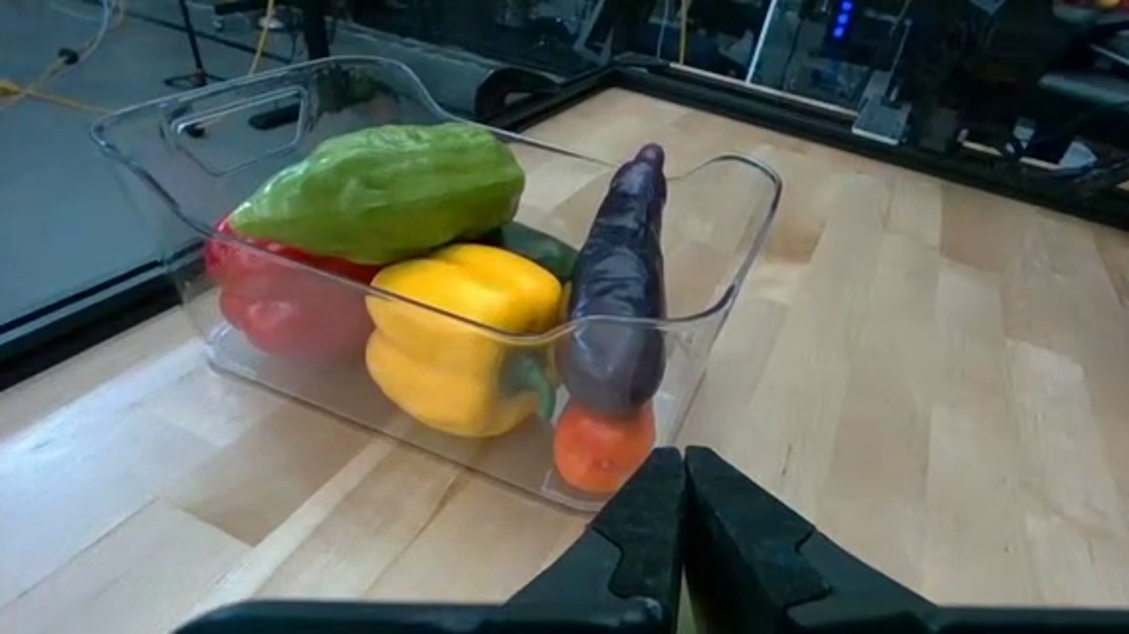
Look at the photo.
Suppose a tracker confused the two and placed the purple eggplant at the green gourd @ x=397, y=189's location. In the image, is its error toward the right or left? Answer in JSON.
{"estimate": "left"}

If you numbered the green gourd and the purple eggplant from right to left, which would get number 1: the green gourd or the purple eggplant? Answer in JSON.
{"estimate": "the purple eggplant"}

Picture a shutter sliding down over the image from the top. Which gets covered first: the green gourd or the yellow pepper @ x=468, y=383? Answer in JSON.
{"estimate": "the green gourd"}

